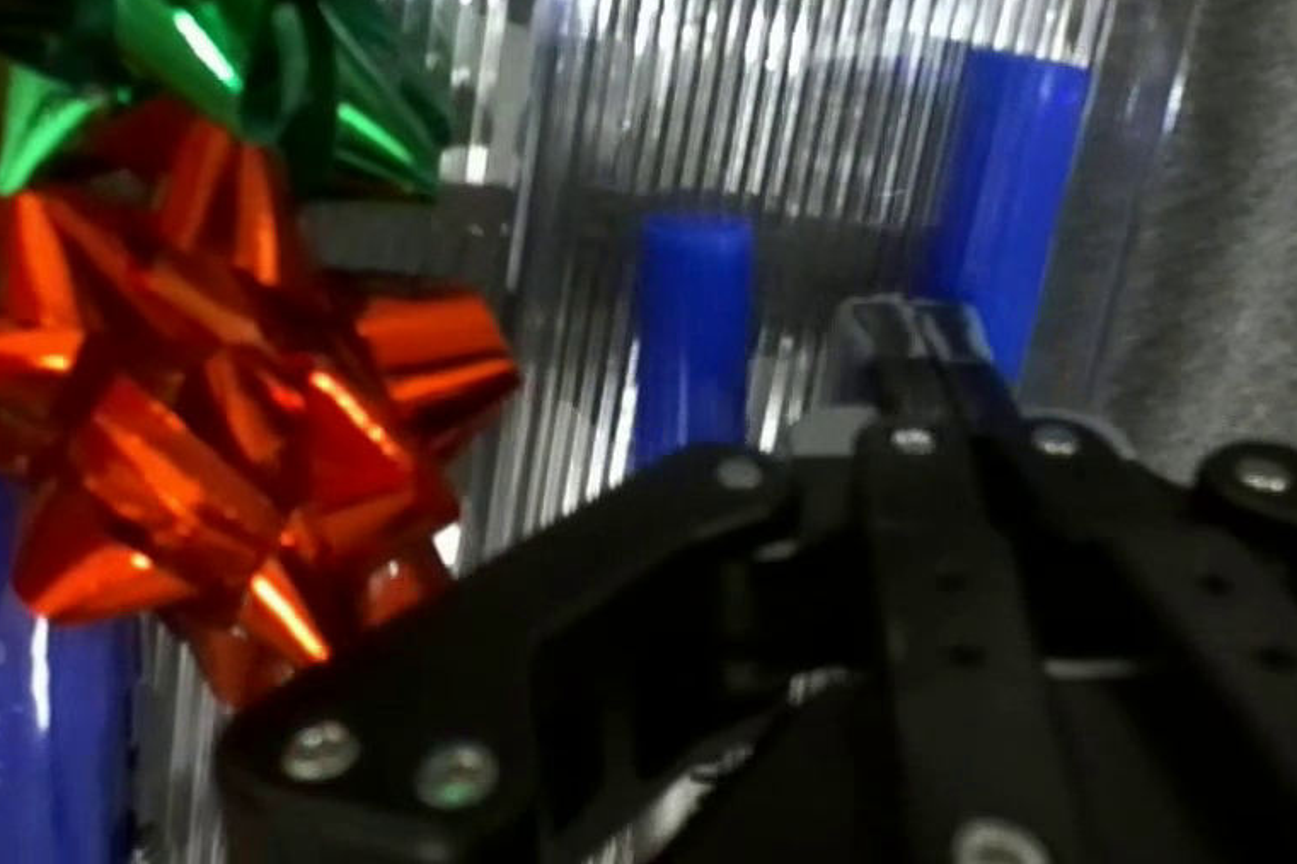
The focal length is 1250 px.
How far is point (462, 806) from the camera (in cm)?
8.8
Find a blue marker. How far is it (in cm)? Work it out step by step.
Location: (1020, 99)
Endpoints: (937, 200), (1055, 226)
Size in the image = √((1055 − 937)² + (226 − 200)²) = 121 px
True size ≈ 1.7 cm
Depth = focal length × true size ÷ size in the image = 1250 × 1.7 ÷ 121 = 17.6 cm
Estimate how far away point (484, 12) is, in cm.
17.8
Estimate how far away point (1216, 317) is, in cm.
19.0
